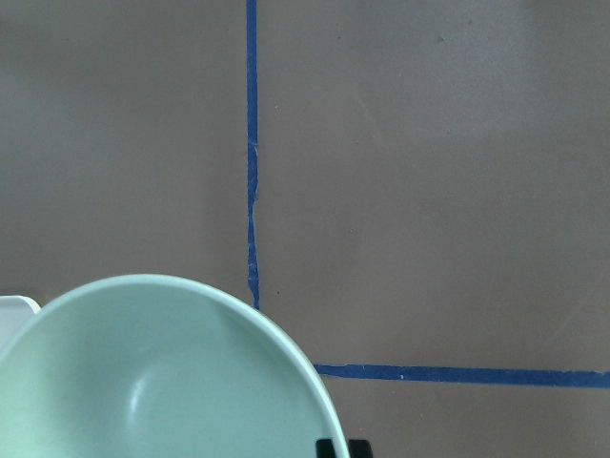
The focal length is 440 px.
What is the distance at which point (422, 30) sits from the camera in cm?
32.4

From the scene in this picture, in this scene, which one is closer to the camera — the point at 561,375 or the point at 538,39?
the point at 561,375

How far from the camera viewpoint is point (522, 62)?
0.30 meters

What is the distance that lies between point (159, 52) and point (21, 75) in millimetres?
186

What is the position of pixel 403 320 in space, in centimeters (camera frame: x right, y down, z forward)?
(6.9, 6.5, 31.0)

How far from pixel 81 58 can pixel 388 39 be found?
31.4 centimetres

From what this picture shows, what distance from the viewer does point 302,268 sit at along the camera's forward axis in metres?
0.34

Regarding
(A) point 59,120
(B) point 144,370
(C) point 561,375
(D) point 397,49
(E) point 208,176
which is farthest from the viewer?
(A) point 59,120

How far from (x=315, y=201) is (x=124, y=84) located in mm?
231

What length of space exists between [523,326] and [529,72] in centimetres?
16.8

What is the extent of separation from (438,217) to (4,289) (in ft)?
1.44

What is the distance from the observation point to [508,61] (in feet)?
0.99

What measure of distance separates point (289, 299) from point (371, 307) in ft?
0.21

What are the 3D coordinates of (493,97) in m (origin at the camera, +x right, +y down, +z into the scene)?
(0.128, -0.089, 0.303)

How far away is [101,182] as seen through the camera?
42.2cm

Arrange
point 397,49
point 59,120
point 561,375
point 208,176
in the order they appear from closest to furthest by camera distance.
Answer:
point 561,375, point 397,49, point 208,176, point 59,120

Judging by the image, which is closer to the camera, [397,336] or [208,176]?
[397,336]

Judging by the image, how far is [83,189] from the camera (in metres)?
0.43

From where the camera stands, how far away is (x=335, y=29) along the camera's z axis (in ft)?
1.15

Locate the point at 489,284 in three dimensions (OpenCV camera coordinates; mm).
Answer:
(122, 38, 292)

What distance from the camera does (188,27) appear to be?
40.2 cm

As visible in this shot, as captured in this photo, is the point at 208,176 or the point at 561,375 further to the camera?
the point at 208,176

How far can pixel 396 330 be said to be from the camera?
31.1 centimetres
